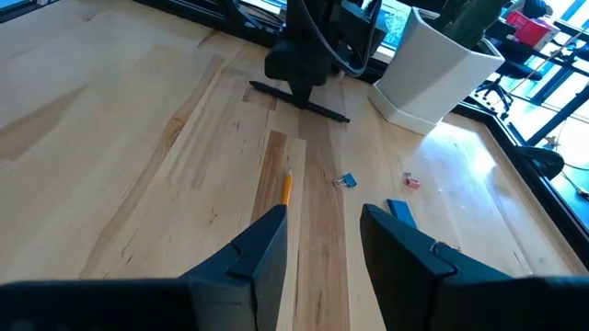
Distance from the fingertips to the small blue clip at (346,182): 22.1 centimeters.
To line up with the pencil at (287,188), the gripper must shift left.
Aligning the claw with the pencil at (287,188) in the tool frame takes 2.3 centimeters to the left and 6.6 centimeters down.
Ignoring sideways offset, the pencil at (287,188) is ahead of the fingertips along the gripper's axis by 16.8 centimeters.
